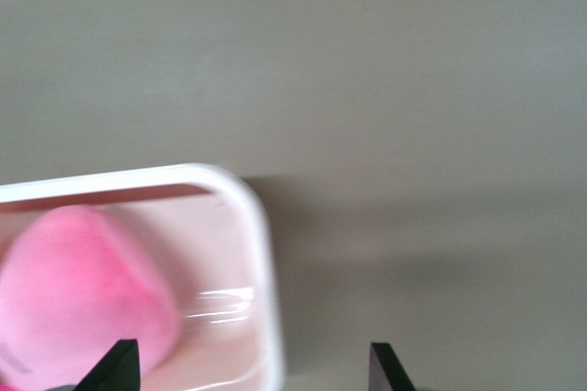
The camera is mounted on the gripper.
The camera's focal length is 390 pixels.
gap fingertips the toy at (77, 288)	9.6 inches
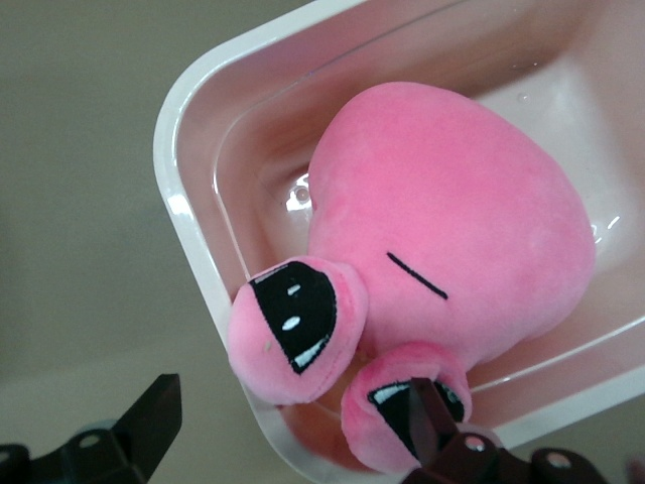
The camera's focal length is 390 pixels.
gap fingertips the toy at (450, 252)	3.6 inches
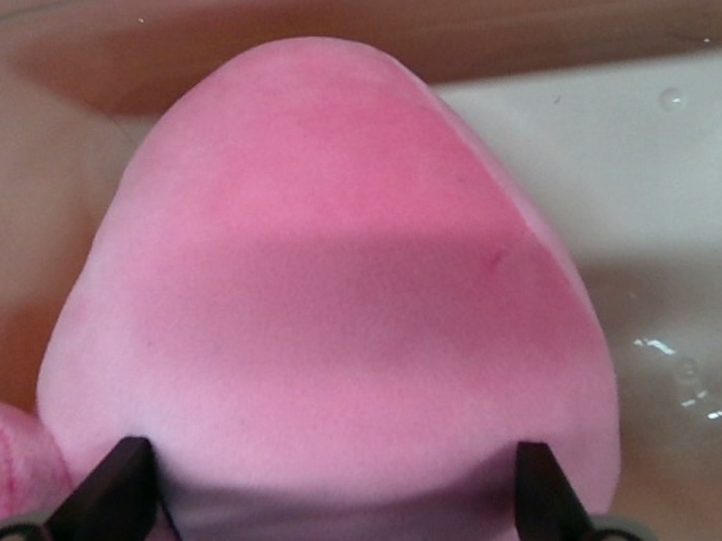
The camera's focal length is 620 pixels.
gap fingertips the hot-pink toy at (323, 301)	1.9 inches
